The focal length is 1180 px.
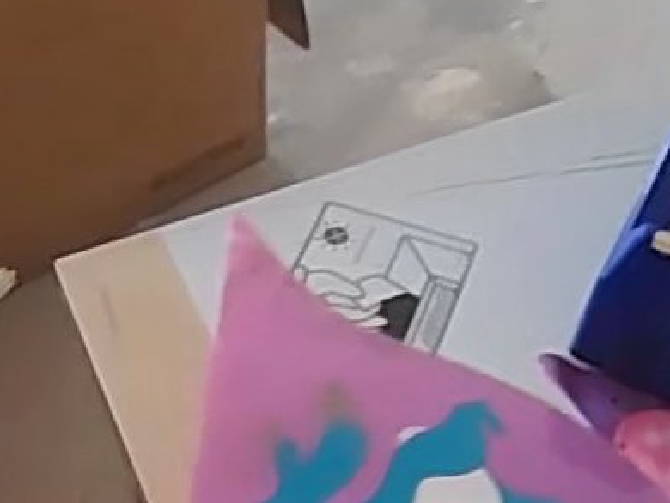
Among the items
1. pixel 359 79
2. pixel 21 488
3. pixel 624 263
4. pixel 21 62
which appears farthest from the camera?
pixel 359 79

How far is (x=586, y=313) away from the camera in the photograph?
0.593 meters

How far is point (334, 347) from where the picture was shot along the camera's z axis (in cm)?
61.9

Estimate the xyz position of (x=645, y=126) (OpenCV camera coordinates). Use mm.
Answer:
(166, -67, 668)

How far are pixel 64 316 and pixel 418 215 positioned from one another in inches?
21.75

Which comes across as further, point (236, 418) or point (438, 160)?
point (438, 160)

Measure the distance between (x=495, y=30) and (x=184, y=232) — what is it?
3.045 ft

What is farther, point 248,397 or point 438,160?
point 438,160

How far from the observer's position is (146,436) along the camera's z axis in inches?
26.64

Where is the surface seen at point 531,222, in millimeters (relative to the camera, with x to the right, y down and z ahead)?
(106, -16, 665)

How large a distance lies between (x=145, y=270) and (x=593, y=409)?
252 mm

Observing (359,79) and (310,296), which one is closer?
(310,296)

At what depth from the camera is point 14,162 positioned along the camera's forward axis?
94.5 cm

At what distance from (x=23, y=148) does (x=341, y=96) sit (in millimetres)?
553

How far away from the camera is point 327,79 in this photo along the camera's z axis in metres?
1.422

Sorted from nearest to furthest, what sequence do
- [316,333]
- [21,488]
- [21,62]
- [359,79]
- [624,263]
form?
1. [624,263]
2. [316,333]
3. [21,62]
4. [21,488]
5. [359,79]

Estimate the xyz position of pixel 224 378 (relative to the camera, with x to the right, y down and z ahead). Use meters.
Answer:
(-0.056, 0.065, 0.595)

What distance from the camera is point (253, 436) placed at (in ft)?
1.882

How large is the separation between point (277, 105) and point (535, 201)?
0.754m

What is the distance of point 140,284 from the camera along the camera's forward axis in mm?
666

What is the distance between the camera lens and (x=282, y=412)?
1.914ft

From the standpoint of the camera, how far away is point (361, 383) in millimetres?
601

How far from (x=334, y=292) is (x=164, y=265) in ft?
0.323
